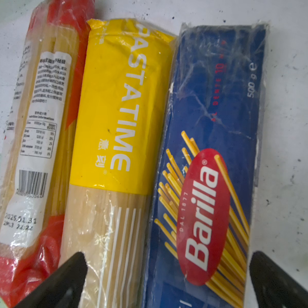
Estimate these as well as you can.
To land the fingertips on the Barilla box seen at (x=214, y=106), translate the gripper 3.3 centimeters right, 6.6 centimeters up and 5.9 centimeters forward.
